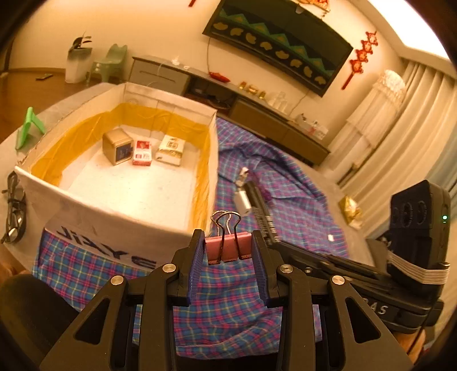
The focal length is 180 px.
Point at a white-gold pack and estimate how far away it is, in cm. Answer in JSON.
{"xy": [170, 149], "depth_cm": 35.0}
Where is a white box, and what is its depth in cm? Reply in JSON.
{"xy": [126, 228], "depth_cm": 12.7}
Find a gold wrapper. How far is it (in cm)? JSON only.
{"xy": [350, 213], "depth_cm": 58.2}
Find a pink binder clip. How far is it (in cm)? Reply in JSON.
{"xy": [228, 248], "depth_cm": 11.7}
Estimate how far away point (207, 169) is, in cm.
25.4
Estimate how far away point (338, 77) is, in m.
1.435
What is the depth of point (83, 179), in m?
0.235
